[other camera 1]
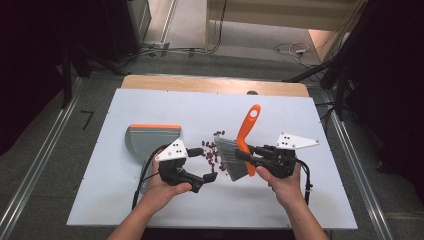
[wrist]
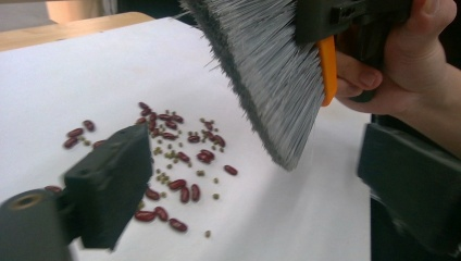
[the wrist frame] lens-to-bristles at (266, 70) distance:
11 centimeters
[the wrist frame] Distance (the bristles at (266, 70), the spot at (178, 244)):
15 centimeters
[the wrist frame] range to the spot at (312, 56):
14 centimeters
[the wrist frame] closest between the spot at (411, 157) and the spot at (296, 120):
the spot at (411, 157)
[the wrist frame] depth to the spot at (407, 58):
18 centimeters
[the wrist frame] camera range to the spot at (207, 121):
31 centimeters
